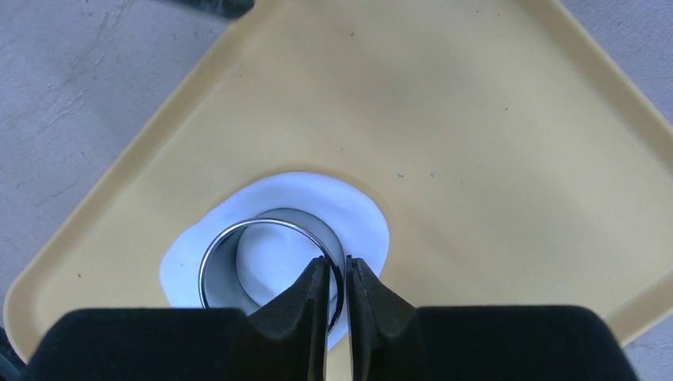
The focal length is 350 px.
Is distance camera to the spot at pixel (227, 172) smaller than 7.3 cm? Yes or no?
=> no
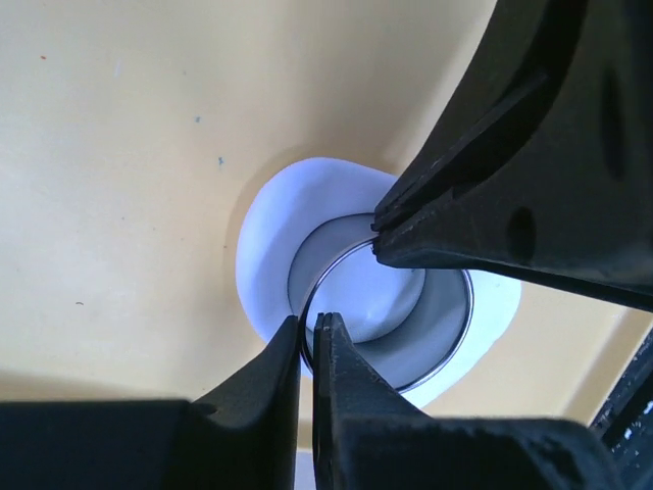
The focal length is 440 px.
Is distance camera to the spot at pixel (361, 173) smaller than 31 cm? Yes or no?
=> yes
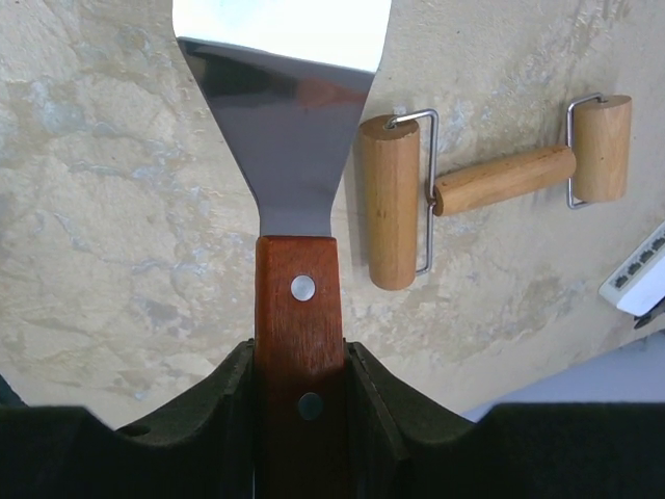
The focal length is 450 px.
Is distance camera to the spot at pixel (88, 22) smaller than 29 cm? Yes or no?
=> yes
